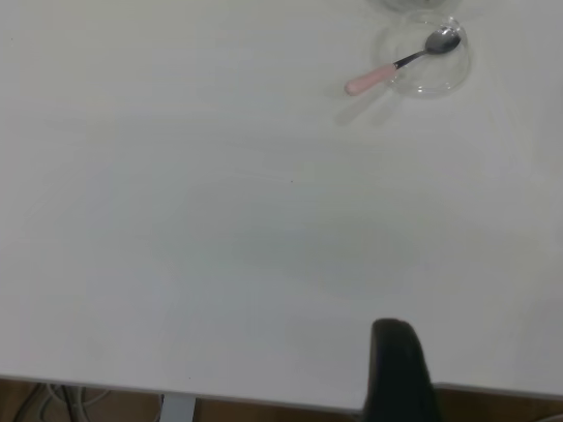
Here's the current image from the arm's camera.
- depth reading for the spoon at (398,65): 57.0 centimeters
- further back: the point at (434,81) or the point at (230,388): the point at (434,81)
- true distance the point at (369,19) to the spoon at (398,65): 6.1 centimeters
